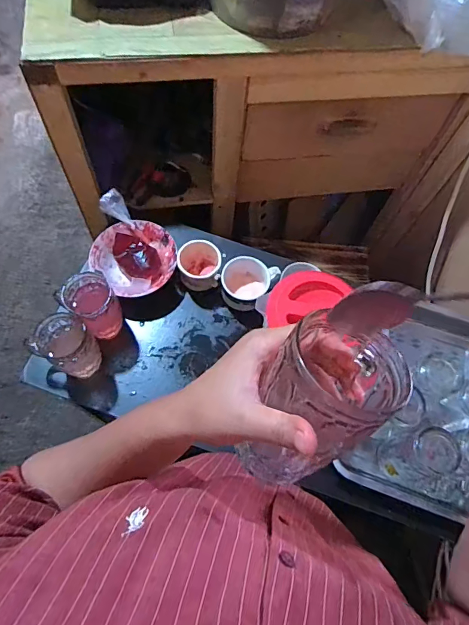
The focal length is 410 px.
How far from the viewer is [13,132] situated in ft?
6.387

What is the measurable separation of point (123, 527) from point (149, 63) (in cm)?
63.5

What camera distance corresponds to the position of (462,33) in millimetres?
608

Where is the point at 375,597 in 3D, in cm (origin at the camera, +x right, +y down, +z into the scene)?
(9.4, 18.9, 27.1)

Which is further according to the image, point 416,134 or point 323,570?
point 416,134

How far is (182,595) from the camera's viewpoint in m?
0.224

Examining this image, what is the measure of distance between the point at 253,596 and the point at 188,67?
2.234 ft

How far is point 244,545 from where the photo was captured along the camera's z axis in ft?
0.890

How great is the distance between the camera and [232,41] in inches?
24.85

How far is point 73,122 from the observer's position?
0.694 meters

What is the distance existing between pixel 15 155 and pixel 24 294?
0.723m

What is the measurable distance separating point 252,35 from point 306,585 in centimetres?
71.6

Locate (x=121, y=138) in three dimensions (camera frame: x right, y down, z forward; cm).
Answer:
(-23.4, -36.1, 84.9)

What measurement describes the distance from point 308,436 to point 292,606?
0.111m

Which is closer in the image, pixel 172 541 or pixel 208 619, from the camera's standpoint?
pixel 208 619

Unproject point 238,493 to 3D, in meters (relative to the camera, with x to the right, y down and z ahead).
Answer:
(0.004, 0.159, 0.358)

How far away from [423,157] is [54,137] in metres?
0.766

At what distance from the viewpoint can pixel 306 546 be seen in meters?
0.312

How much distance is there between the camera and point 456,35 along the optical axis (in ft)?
1.995

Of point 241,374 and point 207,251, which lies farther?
point 207,251

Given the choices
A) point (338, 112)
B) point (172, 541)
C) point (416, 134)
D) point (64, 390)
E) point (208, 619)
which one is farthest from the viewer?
point (416, 134)

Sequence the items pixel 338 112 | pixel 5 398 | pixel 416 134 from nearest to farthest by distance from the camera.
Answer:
1. pixel 338 112
2. pixel 416 134
3. pixel 5 398

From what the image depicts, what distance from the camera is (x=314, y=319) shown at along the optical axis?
0.845 ft
